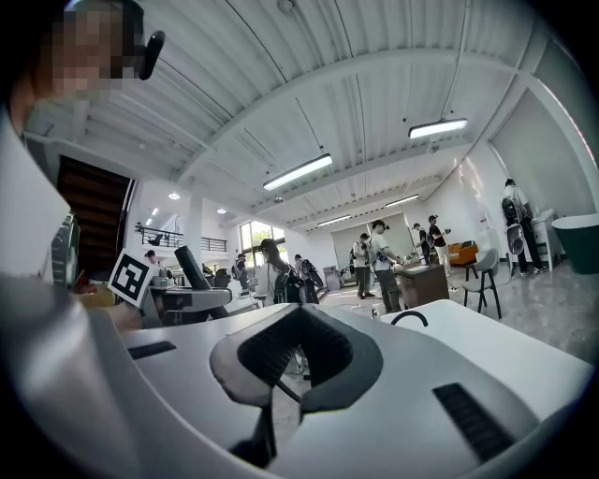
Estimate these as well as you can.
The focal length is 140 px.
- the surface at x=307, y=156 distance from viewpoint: 2.26m
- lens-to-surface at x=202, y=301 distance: 0.18m
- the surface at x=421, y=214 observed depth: 4.77m
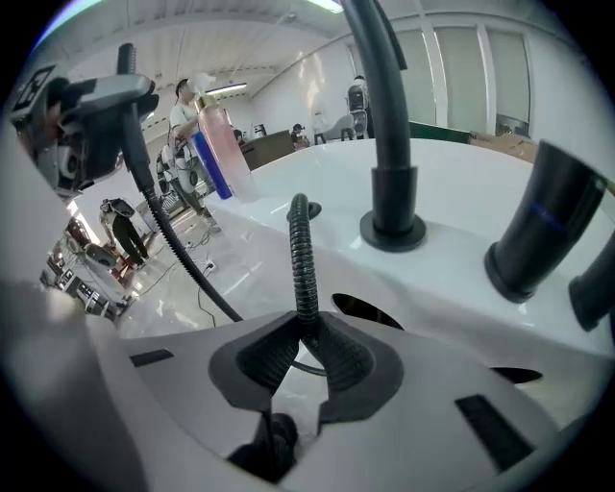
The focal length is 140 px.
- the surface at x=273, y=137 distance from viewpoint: 1.26m
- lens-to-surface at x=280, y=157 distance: 1.38m
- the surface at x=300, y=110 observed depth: 3.26m
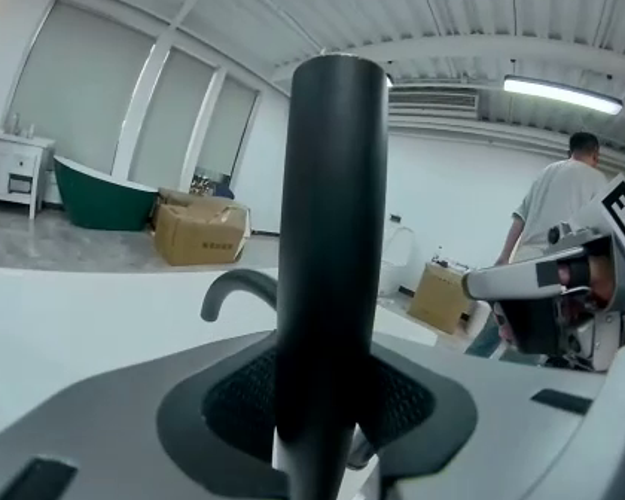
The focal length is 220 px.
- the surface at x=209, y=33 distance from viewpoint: 2.13m
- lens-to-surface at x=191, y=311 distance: 0.61m
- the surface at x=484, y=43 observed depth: 1.27m
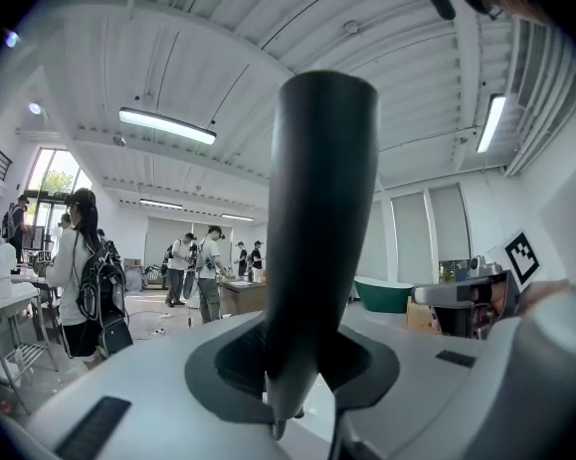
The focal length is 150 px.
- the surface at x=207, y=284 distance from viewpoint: 2.04m
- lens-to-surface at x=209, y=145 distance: 2.15m
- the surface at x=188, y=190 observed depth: 3.72m
